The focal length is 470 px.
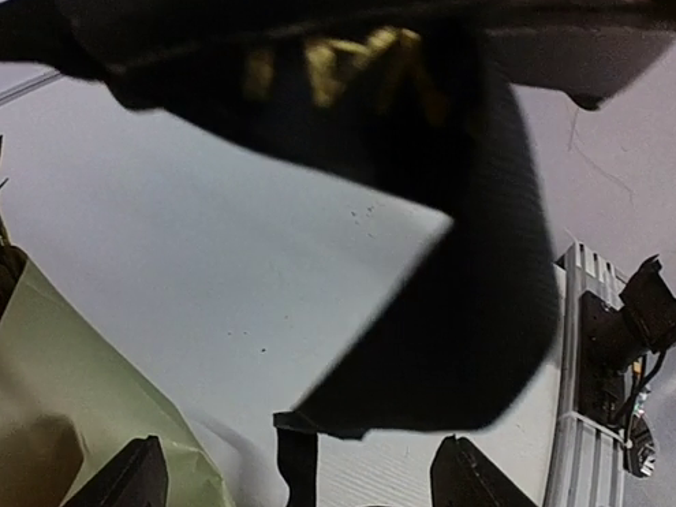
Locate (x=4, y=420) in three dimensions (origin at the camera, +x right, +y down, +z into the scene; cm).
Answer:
(-13.3, 7.0, 14.6)

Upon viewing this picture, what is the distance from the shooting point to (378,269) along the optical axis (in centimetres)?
47.9

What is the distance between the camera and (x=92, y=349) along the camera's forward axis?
0.186 metres

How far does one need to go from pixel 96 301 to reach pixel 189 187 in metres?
0.166

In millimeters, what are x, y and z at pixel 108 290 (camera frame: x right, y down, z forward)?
(-184, 32, 344)

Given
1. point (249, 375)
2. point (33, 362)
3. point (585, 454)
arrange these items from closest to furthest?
point (33, 362), point (249, 375), point (585, 454)

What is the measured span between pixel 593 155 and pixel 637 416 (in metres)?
0.335

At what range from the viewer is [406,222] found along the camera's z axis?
0.549 metres

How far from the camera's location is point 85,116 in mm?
464

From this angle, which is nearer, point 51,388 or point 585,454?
point 51,388

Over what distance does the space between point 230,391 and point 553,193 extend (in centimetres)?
50.3

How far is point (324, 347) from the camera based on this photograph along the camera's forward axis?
39.1 centimetres

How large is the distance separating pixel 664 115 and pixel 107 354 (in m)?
0.639

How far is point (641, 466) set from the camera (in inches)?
16.09

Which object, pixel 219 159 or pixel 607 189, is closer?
pixel 219 159

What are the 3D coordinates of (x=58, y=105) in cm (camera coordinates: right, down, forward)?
(-32.8, -17.1, 45.8)

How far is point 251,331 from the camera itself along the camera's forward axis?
0.375 m

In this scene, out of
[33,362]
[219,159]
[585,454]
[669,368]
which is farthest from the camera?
[669,368]

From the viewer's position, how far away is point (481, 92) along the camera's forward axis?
0.052 m

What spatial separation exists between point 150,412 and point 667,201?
658mm

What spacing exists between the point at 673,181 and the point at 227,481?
0.632m

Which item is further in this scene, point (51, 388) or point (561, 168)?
point (561, 168)

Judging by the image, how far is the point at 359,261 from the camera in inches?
18.73
